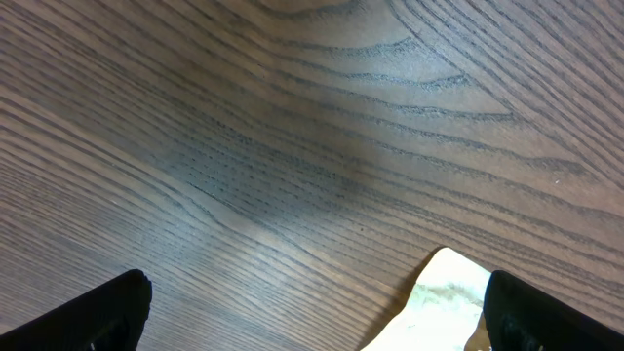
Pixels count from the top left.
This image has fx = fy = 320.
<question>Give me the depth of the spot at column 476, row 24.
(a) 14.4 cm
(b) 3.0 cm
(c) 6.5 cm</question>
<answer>(a)</answer>
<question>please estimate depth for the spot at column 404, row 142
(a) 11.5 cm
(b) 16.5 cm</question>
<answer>(b)</answer>
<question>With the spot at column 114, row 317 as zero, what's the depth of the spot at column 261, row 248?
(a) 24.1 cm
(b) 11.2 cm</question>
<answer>(b)</answer>
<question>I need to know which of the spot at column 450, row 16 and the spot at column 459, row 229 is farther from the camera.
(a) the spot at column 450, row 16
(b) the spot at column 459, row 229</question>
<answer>(b)</answer>
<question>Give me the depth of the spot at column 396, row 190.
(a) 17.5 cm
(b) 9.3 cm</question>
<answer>(a)</answer>
